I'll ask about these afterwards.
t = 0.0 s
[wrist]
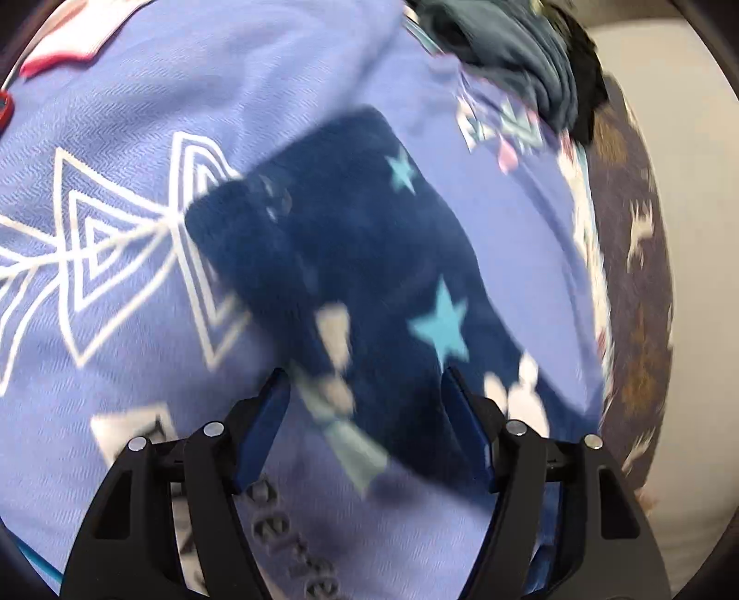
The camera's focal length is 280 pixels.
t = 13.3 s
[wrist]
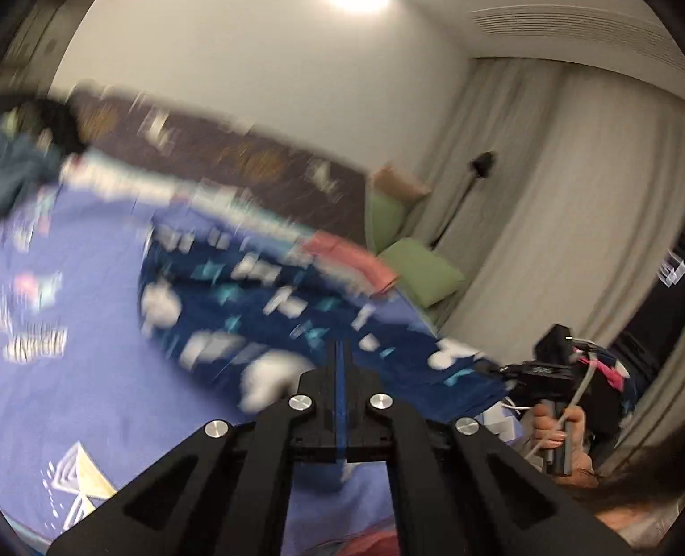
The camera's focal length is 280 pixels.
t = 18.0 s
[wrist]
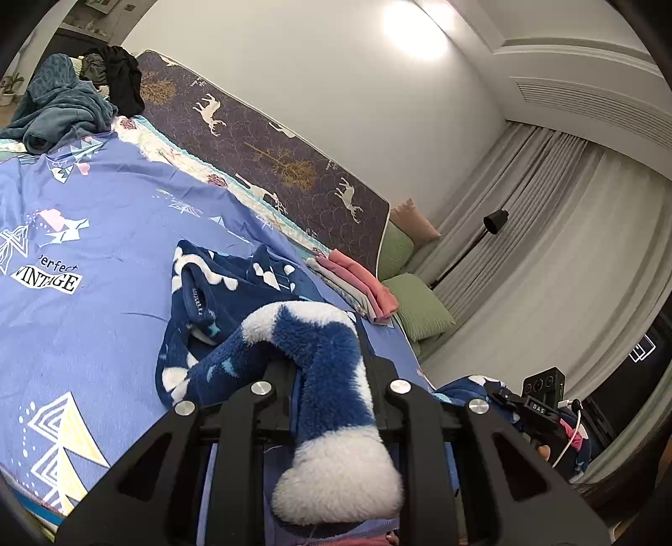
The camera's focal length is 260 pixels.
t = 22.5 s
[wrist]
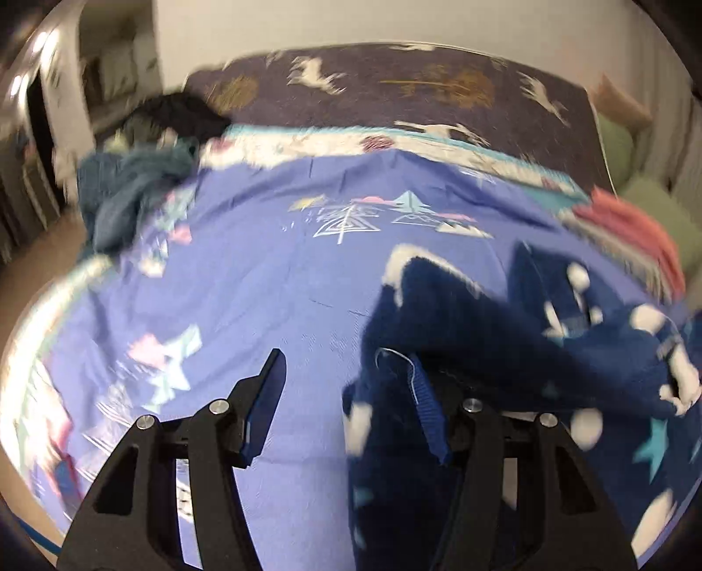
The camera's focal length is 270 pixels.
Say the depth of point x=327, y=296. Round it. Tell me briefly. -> It's about 27 cm away.
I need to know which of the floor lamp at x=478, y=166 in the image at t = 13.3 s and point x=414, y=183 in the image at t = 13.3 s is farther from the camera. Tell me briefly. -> Point x=414, y=183 in the image at t = 13.3 s is deeper.
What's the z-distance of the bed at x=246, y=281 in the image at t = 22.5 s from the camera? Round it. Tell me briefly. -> Its depth is about 35 cm.
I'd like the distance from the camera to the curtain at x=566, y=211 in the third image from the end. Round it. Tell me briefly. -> Close to 104 cm.
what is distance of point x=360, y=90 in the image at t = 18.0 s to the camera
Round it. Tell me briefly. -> Roughly 135 cm.
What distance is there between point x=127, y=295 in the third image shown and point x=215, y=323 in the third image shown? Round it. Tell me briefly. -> Around 13 cm.
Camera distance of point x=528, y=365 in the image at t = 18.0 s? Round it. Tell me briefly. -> I'd say 100 cm.
